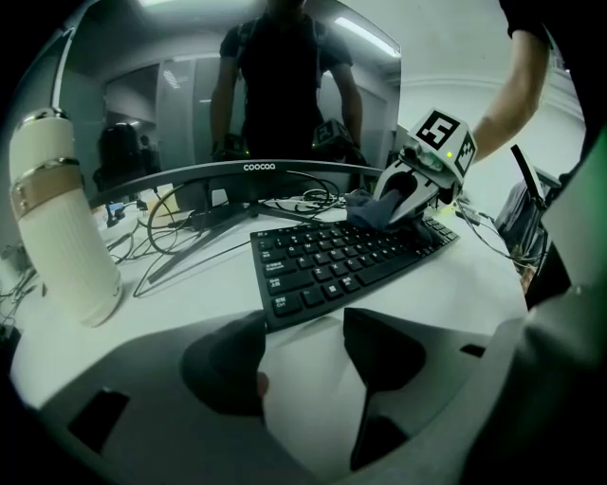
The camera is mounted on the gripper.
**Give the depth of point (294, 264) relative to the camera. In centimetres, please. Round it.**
15

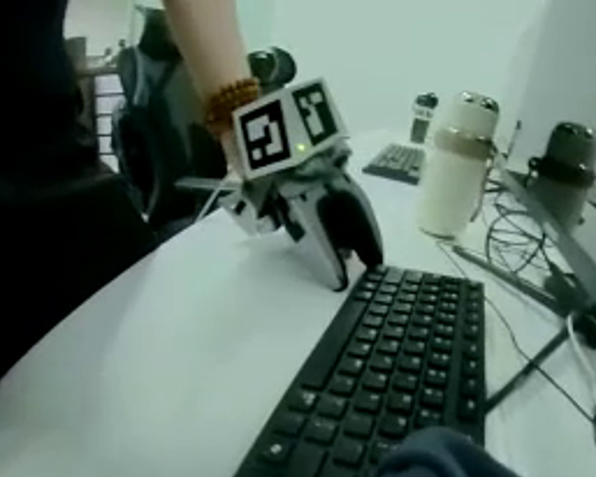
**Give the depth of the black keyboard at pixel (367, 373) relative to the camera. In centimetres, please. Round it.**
22

